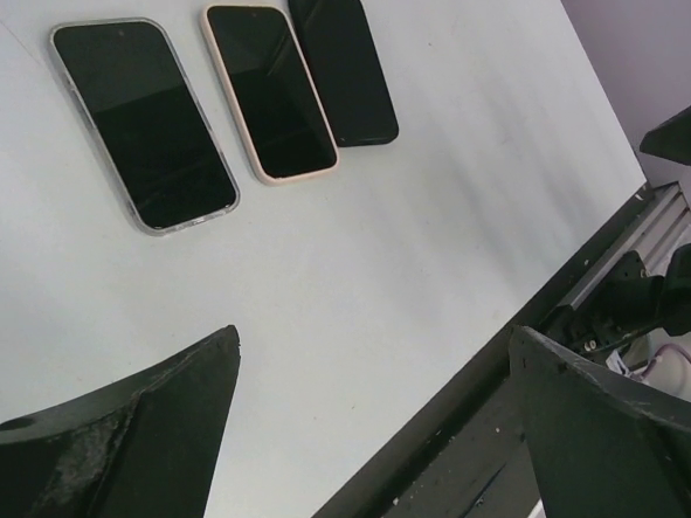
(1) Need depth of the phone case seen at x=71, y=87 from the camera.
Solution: 29.7 cm.
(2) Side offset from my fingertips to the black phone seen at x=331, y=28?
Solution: Left by 3.9 cm.
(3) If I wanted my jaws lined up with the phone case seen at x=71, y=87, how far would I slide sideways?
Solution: Left by 19.9 cm.
